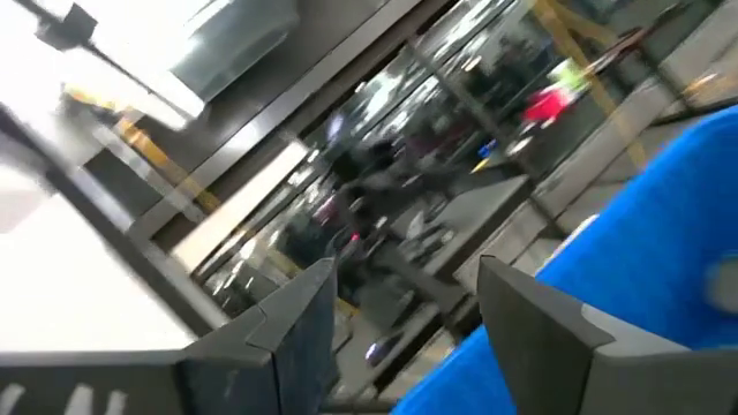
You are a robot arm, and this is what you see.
Q1. Seen from the camera, which is farther off, the spot at column 277, row 387 or the spot at column 240, row 262? Reply in plain English.
A1. Probably the spot at column 240, row 262.

Q2. 7 meters: is the spot at column 228, row 174 farther than that from the camera?
A2. no

Q3. I'm wondering how far the spot at column 277, row 387 is from the spot at column 191, row 168. (in meters) Reply in plain English.
A3. About 3.81 meters.

